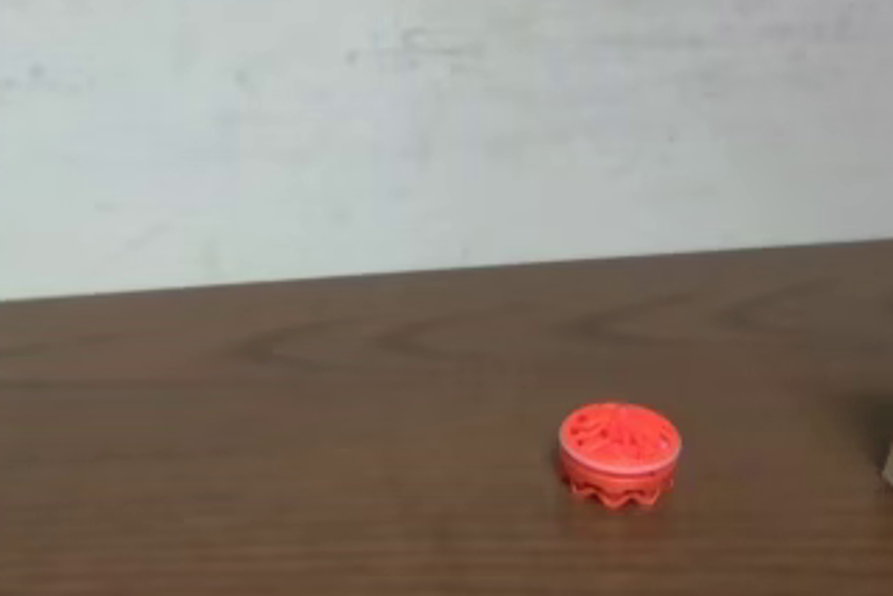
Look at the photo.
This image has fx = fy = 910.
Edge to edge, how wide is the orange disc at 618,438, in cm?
4.9 centimeters
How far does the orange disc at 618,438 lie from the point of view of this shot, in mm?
391 millimeters
